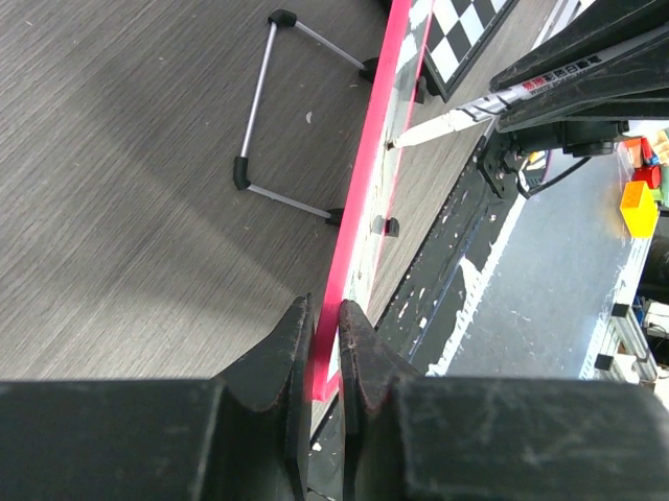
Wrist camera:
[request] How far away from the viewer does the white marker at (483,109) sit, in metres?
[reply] 0.199 m
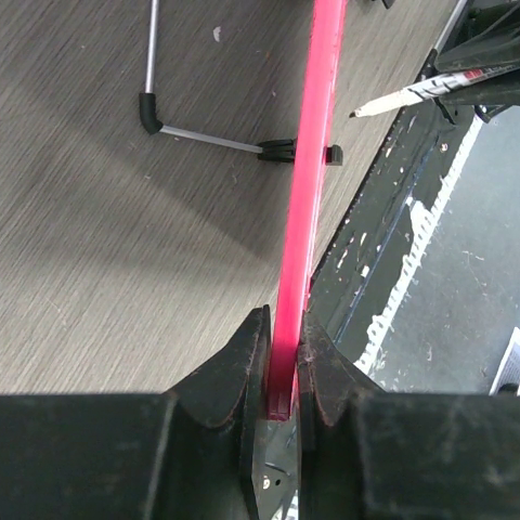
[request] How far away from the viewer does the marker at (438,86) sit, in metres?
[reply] 0.250 m
